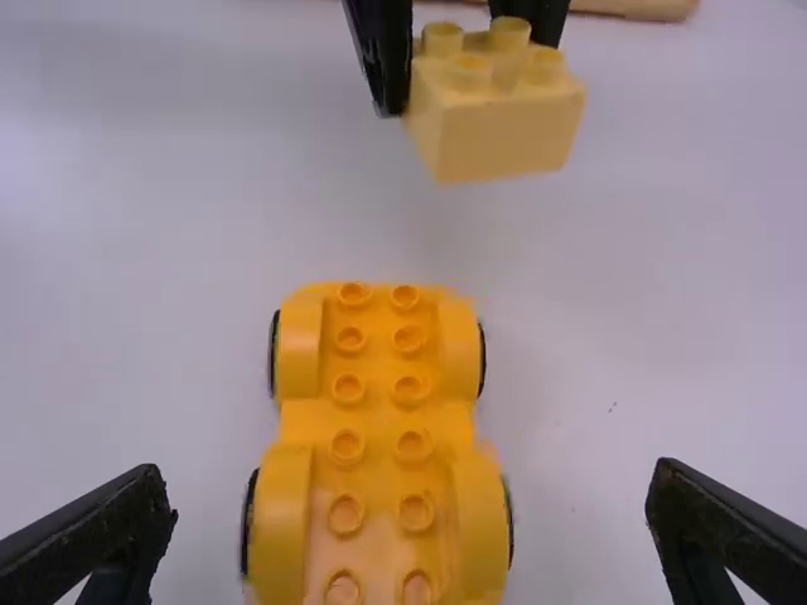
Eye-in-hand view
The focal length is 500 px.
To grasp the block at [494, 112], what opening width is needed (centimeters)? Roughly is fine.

4 cm

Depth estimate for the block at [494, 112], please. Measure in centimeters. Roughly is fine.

10 cm

